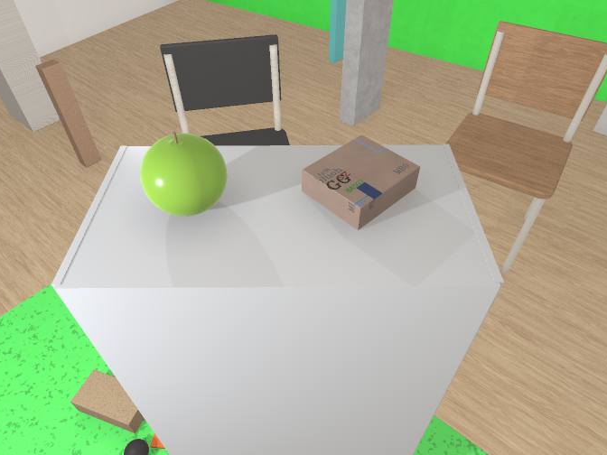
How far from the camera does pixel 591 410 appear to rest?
1.480m

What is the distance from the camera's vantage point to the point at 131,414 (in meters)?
0.817

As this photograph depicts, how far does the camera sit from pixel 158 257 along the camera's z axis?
375 millimetres

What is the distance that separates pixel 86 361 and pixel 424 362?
0.787m

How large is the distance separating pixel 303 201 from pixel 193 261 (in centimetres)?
11.9

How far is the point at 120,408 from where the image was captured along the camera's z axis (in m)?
0.826

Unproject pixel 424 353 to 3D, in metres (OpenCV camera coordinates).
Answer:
(0.120, 0.124, 0.430)

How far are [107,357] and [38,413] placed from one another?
59.2 centimetres

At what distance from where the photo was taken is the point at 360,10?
2.219 metres

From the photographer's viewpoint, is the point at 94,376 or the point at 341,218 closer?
the point at 341,218

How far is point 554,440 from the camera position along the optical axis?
1415 mm

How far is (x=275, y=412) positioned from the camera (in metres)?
0.534

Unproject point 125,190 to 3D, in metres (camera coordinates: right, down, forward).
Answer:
(-0.178, -0.037, 0.437)

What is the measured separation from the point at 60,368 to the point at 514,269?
1744 millimetres

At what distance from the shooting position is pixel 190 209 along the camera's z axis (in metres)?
0.381

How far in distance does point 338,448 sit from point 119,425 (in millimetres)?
453

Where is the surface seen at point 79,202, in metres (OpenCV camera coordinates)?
(-1.143, -0.126, 2.235)

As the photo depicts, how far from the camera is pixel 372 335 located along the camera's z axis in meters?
0.405

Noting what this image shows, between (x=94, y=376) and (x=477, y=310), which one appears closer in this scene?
(x=477, y=310)

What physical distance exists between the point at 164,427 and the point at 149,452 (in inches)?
12.18
